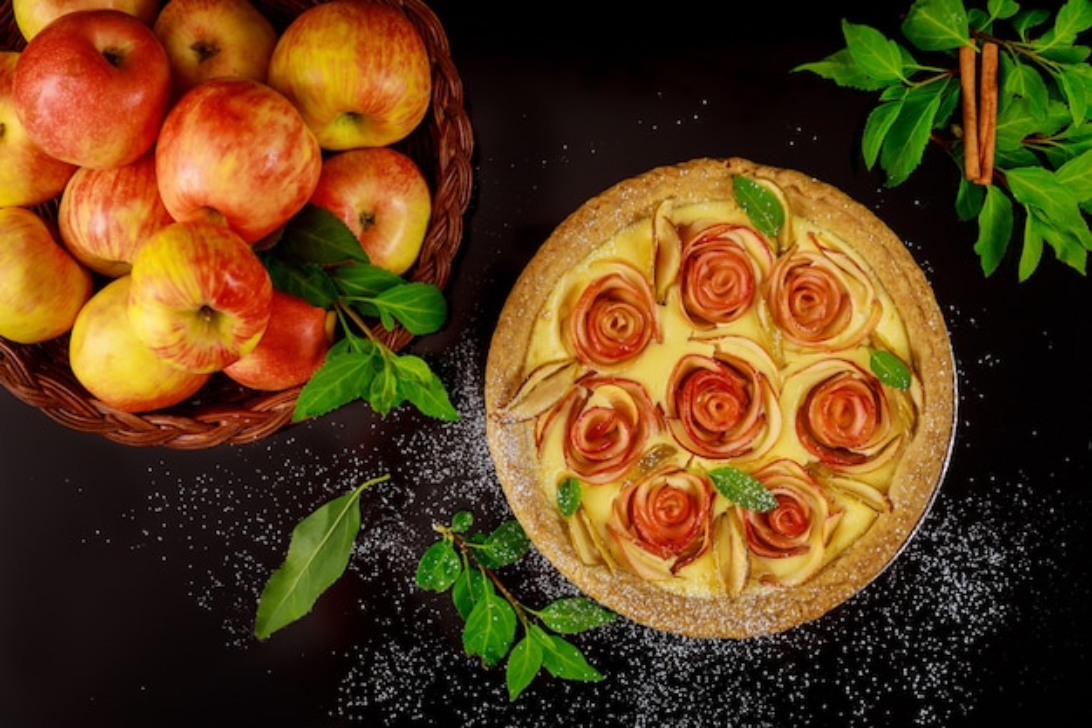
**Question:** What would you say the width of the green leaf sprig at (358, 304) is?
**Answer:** about 9.0 cm

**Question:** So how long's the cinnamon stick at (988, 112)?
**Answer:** about 7.5 cm

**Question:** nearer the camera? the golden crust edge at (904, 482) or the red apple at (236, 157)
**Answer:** the red apple

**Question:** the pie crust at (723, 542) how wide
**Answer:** about 25.2 cm

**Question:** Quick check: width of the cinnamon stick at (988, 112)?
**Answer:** about 0.9 cm

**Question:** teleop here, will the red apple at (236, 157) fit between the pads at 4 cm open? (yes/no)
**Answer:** no

